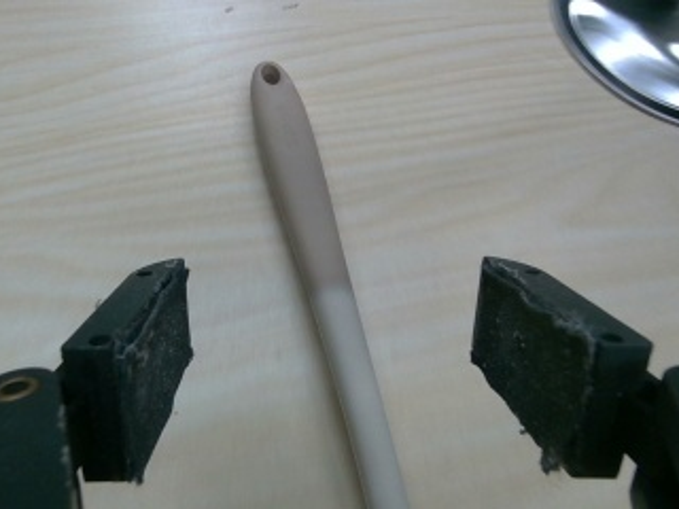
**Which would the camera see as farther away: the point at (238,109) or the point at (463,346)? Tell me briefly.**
The point at (238,109).

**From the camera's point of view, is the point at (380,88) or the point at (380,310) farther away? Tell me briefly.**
Farther: the point at (380,88)

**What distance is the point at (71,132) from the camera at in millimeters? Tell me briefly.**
Roughly 204 millimeters from the viewpoint.

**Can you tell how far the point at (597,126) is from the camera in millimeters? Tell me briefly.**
259 millimeters.

